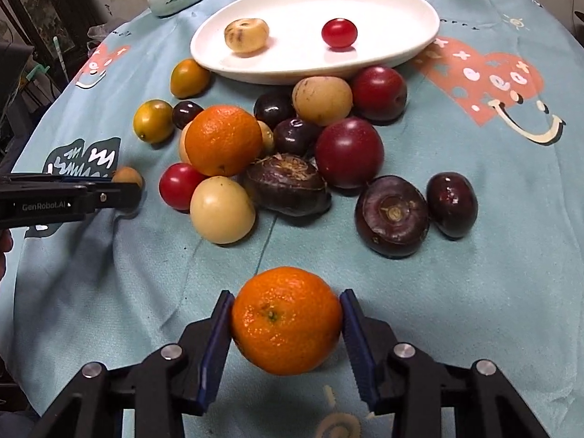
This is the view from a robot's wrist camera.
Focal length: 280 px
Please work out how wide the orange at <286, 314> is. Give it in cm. My estimate is 4.3cm.
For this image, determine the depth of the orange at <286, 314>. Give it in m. Approximately 0.098m.
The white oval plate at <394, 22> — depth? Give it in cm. Its depth is about 23.2cm.
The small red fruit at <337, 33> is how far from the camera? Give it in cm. Maybe 20.4cm.
